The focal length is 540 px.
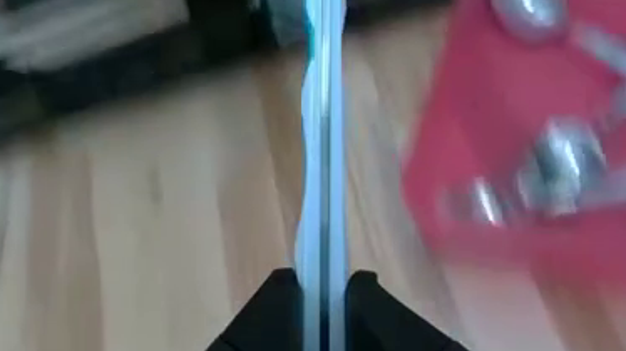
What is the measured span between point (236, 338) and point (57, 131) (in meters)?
0.435

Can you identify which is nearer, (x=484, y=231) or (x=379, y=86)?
(x=484, y=231)

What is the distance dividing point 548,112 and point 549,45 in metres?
0.056

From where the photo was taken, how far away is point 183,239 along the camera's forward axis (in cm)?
36.1

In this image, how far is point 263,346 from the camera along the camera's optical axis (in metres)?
0.071

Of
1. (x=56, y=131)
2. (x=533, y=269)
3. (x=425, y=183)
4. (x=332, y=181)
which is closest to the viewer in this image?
(x=332, y=181)

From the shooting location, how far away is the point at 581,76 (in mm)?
363

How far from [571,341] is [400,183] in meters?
0.128

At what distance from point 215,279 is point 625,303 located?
0.227 metres

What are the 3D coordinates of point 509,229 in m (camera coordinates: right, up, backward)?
(0.109, -0.031, -0.311)

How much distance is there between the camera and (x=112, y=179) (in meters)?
0.405

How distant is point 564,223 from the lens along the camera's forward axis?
0.309 metres

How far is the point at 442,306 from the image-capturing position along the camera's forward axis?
0.301m

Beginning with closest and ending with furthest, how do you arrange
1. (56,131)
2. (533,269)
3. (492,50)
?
(533,269)
(492,50)
(56,131)

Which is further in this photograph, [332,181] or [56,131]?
[56,131]

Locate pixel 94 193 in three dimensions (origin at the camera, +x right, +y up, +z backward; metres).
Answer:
(-0.167, -0.013, -0.401)

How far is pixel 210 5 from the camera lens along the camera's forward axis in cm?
41.0

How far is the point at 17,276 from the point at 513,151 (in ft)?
1.148

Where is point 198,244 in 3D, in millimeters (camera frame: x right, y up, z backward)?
(-77, -47, -356)

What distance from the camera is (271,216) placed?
35.6cm

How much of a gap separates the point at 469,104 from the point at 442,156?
44mm

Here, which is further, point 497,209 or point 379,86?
point 379,86

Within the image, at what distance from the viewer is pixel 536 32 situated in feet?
1.262
